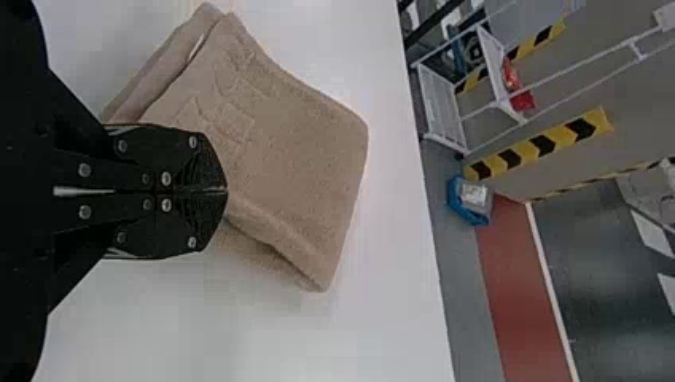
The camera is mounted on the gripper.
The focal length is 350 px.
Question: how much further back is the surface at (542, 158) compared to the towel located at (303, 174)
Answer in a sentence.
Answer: The surface at (542, 158) is more remote from the camera than the towel located at (303, 174) by 68.1 inches.

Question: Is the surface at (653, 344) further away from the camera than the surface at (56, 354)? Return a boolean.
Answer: True

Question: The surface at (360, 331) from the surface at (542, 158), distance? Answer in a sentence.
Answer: The surface at (360, 331) and the surface at (542, 158) are 82.2 inches apart.

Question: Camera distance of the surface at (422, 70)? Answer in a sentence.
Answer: The distance between the lens and the surface at (422, 70) is 88.1 inches.

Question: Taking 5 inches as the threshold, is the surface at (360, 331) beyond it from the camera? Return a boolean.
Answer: True

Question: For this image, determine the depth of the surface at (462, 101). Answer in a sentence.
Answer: The estimated depth of the surface at (462, 101) from the camera is 94.6 inches.

